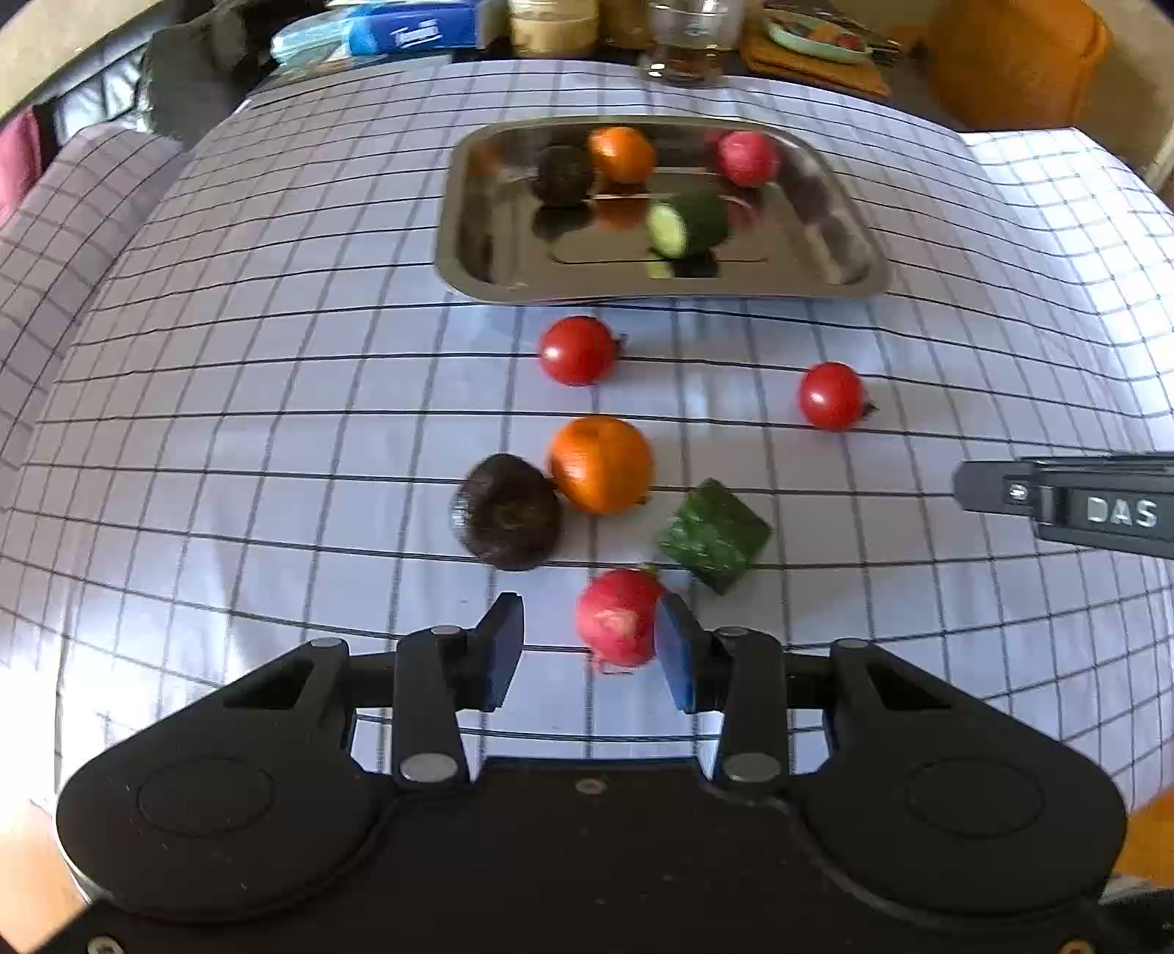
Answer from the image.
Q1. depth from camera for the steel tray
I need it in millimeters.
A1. 320mm.

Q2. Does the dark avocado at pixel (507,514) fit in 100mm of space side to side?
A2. Yes.

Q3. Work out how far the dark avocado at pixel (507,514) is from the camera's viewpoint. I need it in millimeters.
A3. 205mm.

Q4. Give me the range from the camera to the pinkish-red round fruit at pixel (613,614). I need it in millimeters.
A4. 184mm.

